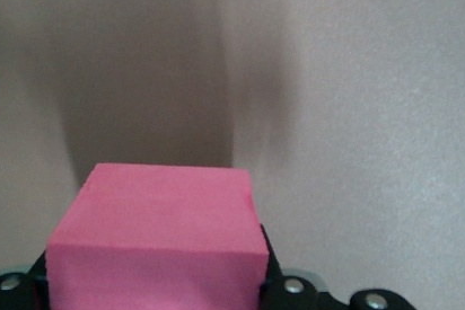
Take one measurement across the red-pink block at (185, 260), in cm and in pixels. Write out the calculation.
Actual span ≈ 5.8 cm
Endpoints: (46, 260), (266, 260)
Span in the image = 266 − 46 = 220 px
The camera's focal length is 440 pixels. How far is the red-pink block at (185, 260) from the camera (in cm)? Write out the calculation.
Depth = focal length × actual span / span in the image = 440 × 5.8 / 220 = 11.6 cm
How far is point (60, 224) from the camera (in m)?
0.123
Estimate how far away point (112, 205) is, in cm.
13.5
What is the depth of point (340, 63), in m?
0.173
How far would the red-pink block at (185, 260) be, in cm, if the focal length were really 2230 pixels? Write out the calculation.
Depth = focal length × actual span / span in the image = 2230 × 5.8 / 220 = 58.8 cm
